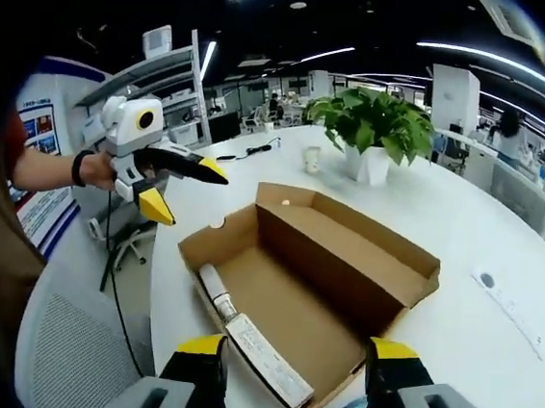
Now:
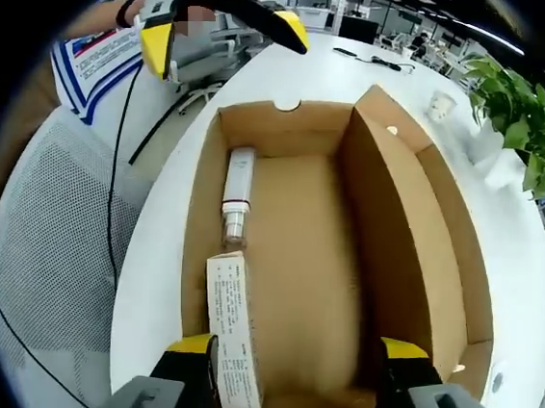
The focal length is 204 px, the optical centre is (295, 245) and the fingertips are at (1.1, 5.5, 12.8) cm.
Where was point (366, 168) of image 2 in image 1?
[285, 237]
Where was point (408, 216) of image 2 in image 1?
[327, 248]
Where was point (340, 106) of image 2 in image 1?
[247, 208]
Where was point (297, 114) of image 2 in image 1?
[226, 226]
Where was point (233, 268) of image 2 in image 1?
[243, 322]
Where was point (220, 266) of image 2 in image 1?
[235, 325]
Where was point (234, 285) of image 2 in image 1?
[250, 330]
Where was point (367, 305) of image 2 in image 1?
[340, 310]
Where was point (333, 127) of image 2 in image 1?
[251, 224]
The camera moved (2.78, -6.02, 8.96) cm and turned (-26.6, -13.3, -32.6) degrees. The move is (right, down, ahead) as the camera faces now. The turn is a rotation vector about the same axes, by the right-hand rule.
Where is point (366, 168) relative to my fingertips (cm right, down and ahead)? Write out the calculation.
In image 1: (285, 237)
Lens distortion: too large to triangulate
Depth by eye ≈ 18.8 cm
Right of the camera ≈ 7.2 cm
Down from the camera ≈ -7.8 cm
Offset = (right, down, depth) - fingertips = (7.2, -7.8, 18.8) - (1.1, 5.5, 12.8) = (6.1, -13.3, 6.0) cm
Between the fingers? no
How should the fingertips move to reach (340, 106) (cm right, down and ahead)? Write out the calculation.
In image 1: (247, 208)
Lens distortion: too large to triangulate
Depth by eye ≈ 18.3 cm
Right of the camera ≈ 4.9 cm
Down from the camera ≈ -15.4 cm
Offset = (right, down, depth) - fingertips = (4.9, -15.4, 18.3) - (1.1, 5.5, 12.8) = (3.8, -20.9, 5.5) cm
Between the fingers? no
